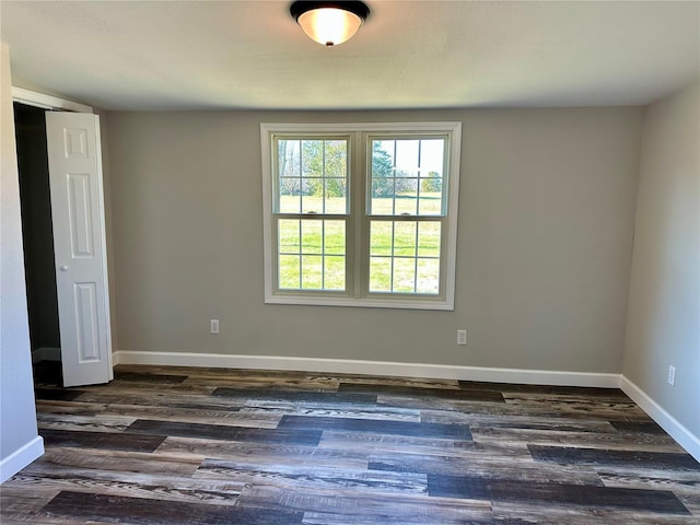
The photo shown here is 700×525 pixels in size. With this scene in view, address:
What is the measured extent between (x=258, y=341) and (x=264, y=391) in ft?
1.82

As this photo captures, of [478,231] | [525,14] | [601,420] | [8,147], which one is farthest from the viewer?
[478,231]

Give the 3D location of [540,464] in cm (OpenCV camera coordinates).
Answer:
(109, 116, 234)

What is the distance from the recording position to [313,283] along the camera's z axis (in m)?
3.66

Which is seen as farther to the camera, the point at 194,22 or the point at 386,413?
the point at 386,413

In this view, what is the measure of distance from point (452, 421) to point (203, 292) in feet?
7.68

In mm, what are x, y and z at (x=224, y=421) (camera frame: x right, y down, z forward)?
(-853, 1084, 2785)

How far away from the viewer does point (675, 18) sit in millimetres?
1679

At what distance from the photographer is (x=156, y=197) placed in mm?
3578

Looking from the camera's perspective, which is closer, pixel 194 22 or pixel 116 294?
pixel 194 22

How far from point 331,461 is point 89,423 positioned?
5.53ft

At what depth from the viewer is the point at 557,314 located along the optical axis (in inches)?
132

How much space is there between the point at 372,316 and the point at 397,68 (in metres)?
2.01

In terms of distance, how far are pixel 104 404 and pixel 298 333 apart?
1.55 metres

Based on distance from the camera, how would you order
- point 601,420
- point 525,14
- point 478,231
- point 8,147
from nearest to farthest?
point 525,14 → point 8,147 → point 601,420 → point 478,231

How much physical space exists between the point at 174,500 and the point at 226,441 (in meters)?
0.53

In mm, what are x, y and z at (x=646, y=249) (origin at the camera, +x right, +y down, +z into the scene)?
(2192, -93, 3018)

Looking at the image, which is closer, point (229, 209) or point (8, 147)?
point (8, 147)

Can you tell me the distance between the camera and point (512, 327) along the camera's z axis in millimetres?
3426

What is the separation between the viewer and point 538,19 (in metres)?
1.69

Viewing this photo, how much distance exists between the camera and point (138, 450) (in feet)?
8.02

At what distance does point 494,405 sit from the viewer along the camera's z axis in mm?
3057

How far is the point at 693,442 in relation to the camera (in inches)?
95.8
